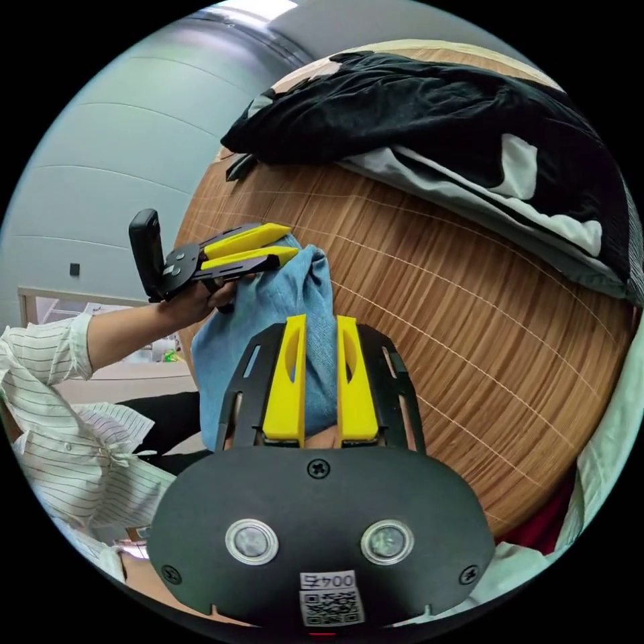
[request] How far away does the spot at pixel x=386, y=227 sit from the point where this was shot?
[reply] Looking through the camera, the spot at pixel x=386, y=227 is about 210 millimetres away.
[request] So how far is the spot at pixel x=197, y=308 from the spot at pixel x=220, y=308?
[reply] The distance of the spot at pixel x=197, y=308 from the spot at pixel x=220, y=308 is about 49 millimetres.
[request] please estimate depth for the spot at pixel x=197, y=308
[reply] The depth of the spot at pixel x=197, y=308 is 269 millimetres.
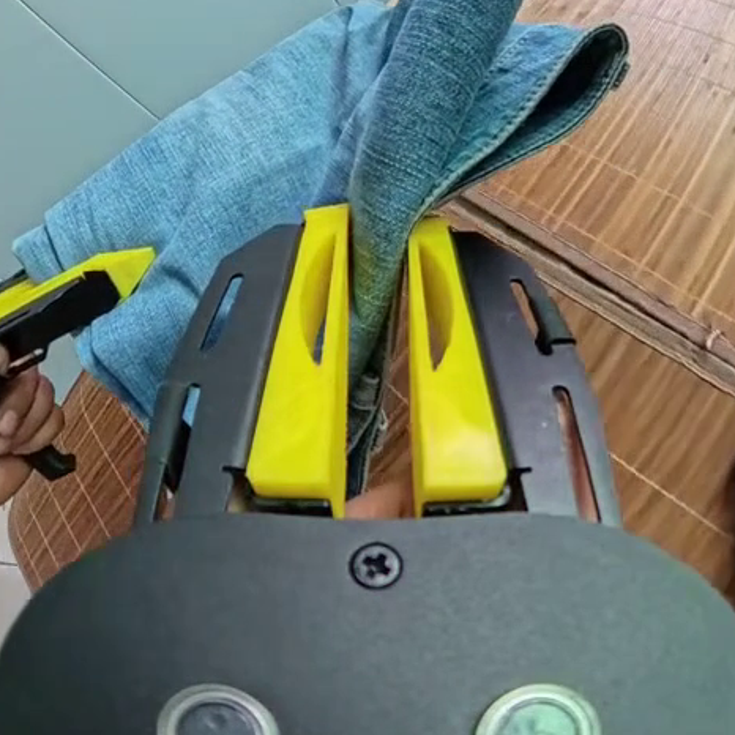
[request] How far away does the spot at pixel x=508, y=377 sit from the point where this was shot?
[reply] Looking through the camera, the spot at pixel x=508, y=377 is about 78 millimetres away.
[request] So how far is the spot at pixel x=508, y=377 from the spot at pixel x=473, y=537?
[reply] The distance of the spot at pixel x=508, y=377 from the spot at pixel x=473, y=537 is about 32 millimetres.
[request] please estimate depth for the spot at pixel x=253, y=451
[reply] The depth of the spot at pixel x=253, y=451 is 73 millimetres.
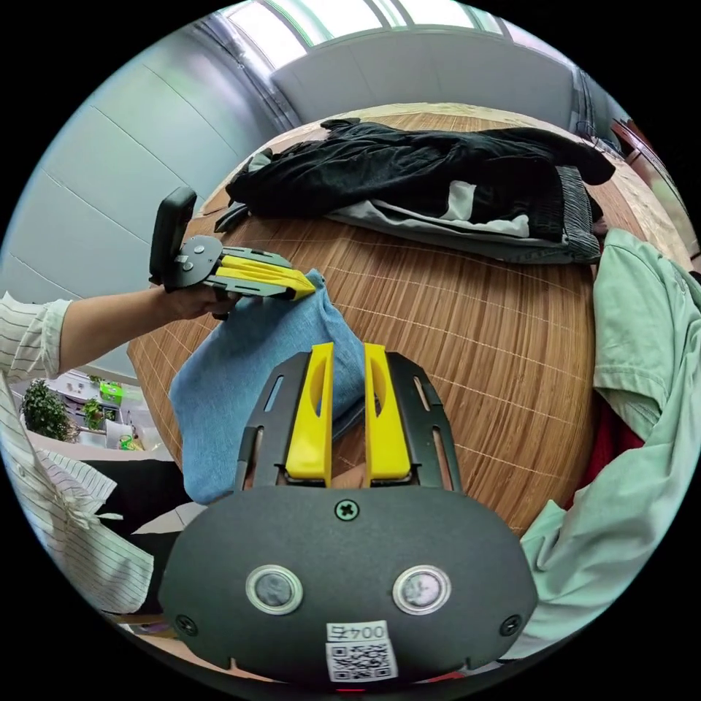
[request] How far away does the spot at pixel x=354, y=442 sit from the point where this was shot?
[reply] Looking through the camera, the spot at pixel x=354, y=442 is about 243 millimetres away.
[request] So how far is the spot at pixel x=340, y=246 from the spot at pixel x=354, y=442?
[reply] The distance of the spot at pixel x=340, y=246 from the spot at pixel x=354, y=442 is about 325 millimetres.
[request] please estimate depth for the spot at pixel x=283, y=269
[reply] The depth of the spot at pixel x=283, y=269 is 245 millimetres.
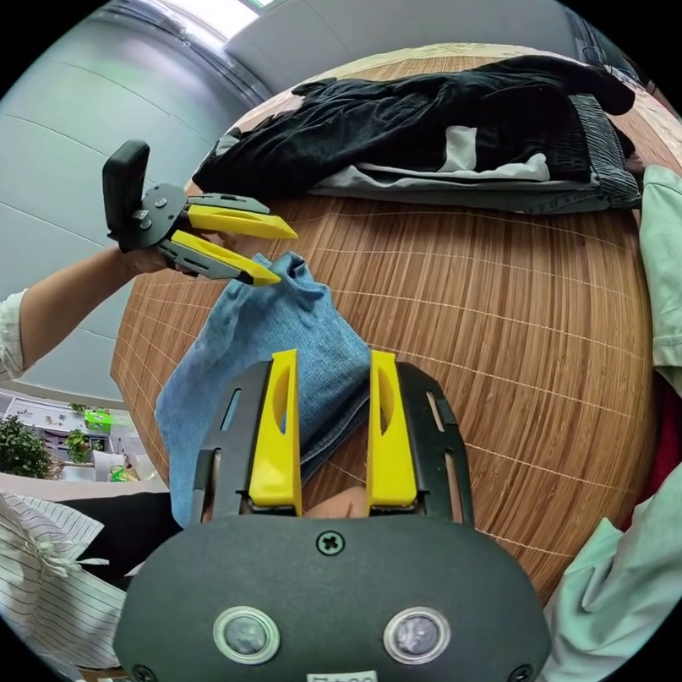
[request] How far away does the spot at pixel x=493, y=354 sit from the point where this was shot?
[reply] Looking through the camera, the spot at pixel x=493, y=354 is about 198 millimetres away.
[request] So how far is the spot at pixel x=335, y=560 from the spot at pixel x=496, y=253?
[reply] The distance of the spot at pixel x=335, y=560 from the spot at pixel x=496, y=253 is about 292 millimetres.
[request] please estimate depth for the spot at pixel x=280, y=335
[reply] The depth of the spot at pixel x=280, y=335 is 261 millimetres.
